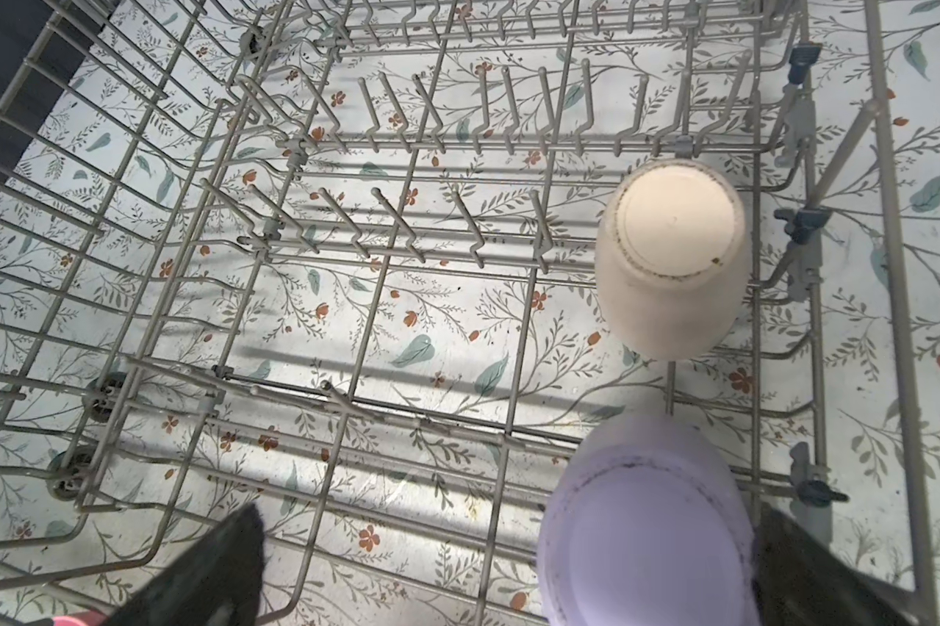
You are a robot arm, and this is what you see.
Calculate the tool-frame translation, excluding approach, that aligns the gripper with the beige plastic cup at <673, 236>. I need it in centimetres. No need to be exact. Right: 7 cm; up: 1 cm
If the end effector travels 1 cm straight along where it's pointed, does it stop short of the smaller-looking lilac cup at <644, 533>? Yep
Camera view: the smaller-looking lilac cup at <644, 533> left or right of the gripper? Right
Would moving the gripper 6.1 cm in its pointing direction leave it still before the beige plastic cup at <673, 236>? Yep
